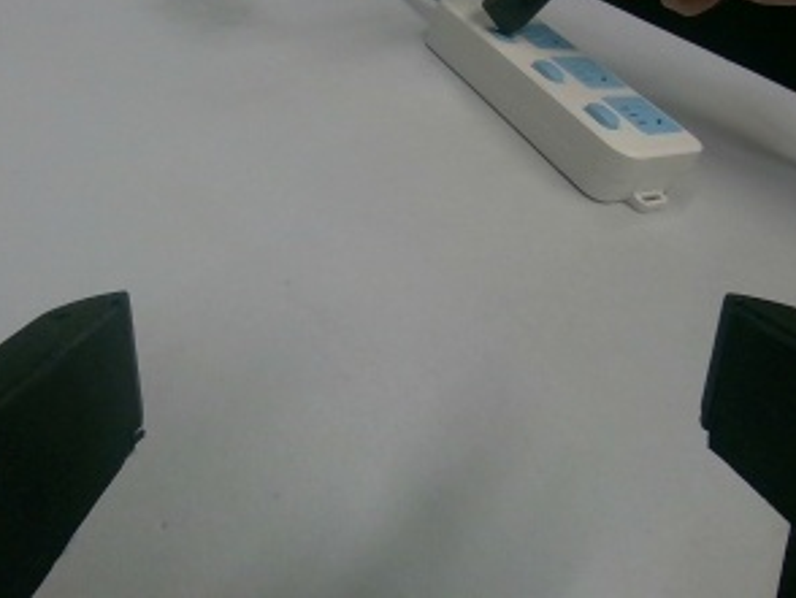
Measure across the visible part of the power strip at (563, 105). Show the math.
Actual span ≈ 16.8 cm
Edge pixels: (437, 9), (667, 185)
Span in the image = √((667 - 437)² + (185 - 9)²) = 290 px
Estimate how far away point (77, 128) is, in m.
0.23
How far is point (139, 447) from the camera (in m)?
0.15
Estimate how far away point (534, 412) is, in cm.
18.7
